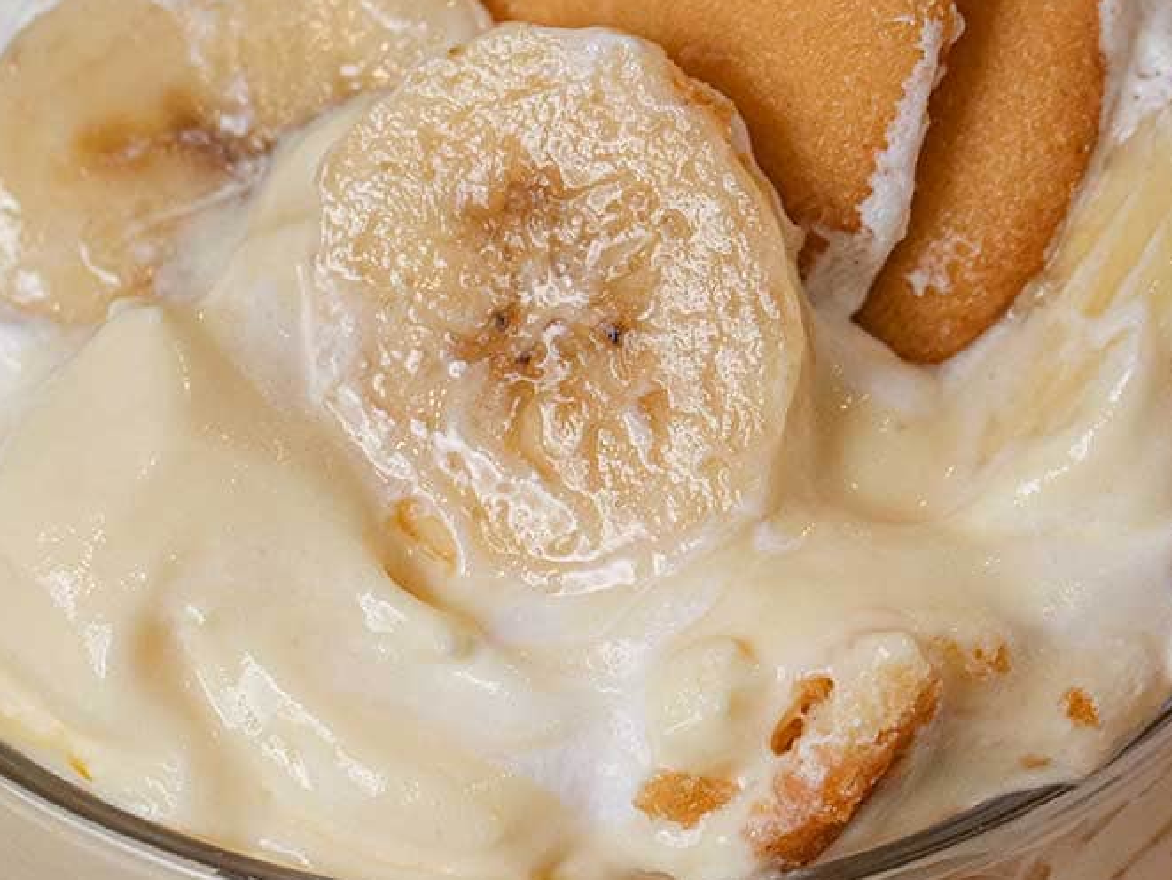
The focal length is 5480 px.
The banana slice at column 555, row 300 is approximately 29 millimeters in width.
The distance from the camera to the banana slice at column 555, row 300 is 295 millimeters.
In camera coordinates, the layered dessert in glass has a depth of 293 millimeters.
